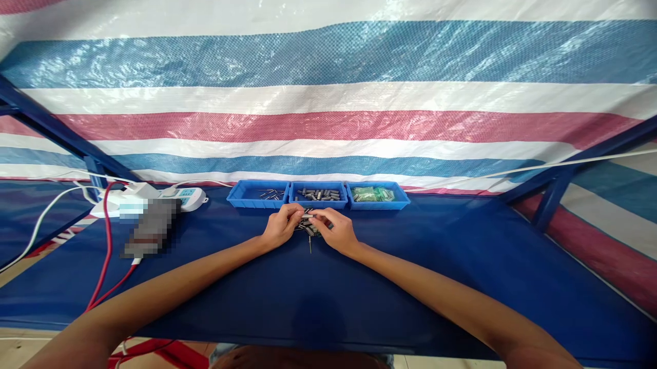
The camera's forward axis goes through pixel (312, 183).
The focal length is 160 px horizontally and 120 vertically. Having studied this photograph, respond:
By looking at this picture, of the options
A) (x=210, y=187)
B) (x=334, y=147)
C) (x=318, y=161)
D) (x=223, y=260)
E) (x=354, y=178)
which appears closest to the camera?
(x=223, y=260)

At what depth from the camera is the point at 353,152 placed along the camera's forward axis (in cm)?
38.2

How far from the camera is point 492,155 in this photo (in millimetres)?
379

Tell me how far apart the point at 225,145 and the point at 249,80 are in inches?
6.76

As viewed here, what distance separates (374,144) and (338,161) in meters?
0.095

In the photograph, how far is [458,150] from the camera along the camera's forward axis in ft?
1.157

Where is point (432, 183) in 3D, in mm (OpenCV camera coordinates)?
(342, -1, 457)

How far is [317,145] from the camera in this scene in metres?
0.358

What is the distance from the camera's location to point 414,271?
0.269 metres

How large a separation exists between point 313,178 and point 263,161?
0.149m

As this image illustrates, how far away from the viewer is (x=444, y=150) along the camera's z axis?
358mm

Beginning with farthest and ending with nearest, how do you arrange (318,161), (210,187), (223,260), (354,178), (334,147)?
1. (210,187)
2. (354,178)
3. (318,161)
4. (334,147)
5. (223,260)

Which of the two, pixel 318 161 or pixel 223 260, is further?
pixel 318 161

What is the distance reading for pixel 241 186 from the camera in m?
0.461

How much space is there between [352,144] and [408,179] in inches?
8.72

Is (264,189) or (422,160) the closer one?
(422,160)

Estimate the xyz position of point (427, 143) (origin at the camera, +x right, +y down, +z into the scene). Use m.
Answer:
(0.250, -0.117, 0.349)

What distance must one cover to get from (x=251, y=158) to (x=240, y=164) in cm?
4.6

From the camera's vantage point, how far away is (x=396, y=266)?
27.8 cm

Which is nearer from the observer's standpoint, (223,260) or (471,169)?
(223,260)

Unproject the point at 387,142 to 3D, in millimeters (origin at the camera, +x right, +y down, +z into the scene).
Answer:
(165, -122, 354)

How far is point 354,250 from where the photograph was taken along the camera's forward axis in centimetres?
29.8

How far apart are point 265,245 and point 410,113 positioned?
1.412ft
